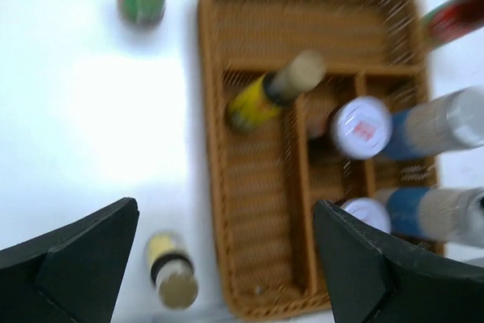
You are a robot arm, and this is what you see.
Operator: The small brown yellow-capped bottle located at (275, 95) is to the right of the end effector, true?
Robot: yes
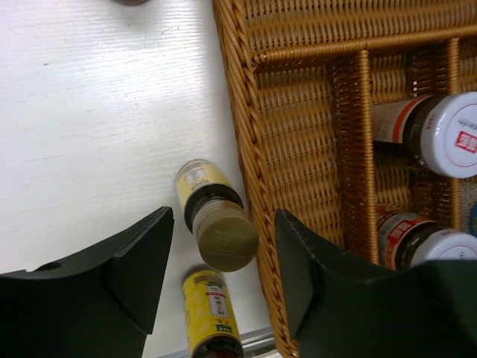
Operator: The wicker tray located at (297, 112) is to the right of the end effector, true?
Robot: yes
